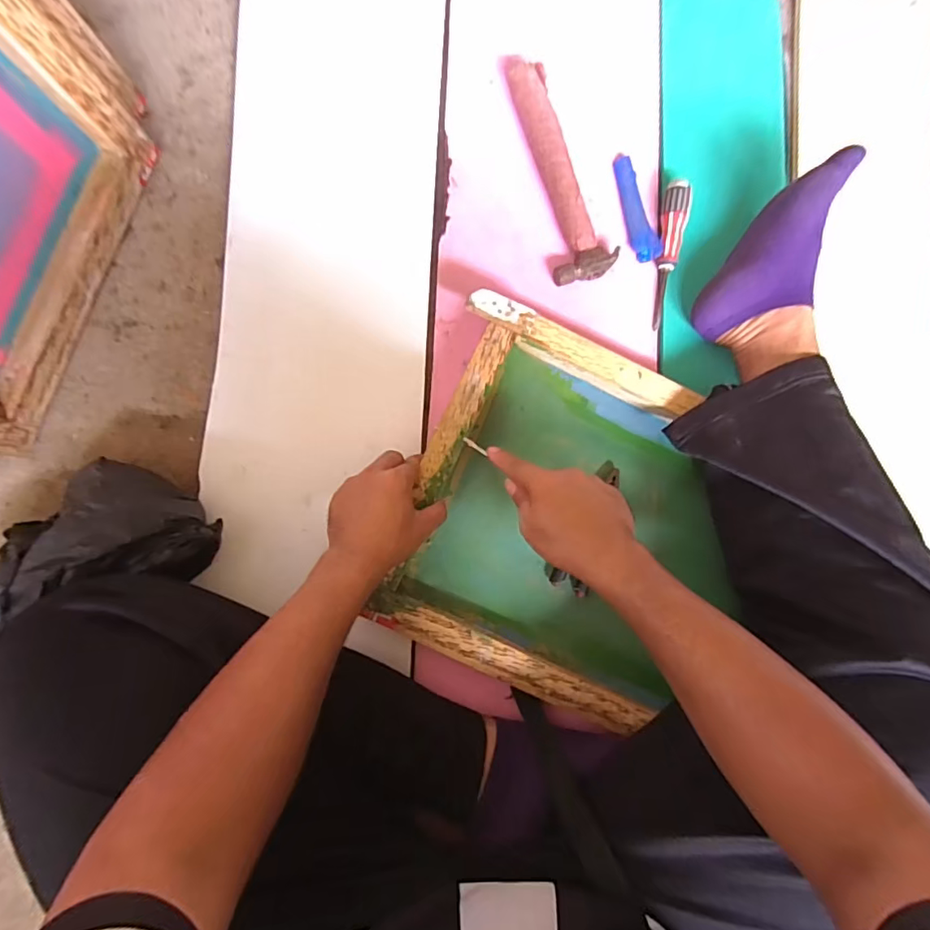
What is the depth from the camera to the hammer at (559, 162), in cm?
62.2
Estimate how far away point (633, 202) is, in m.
0.63
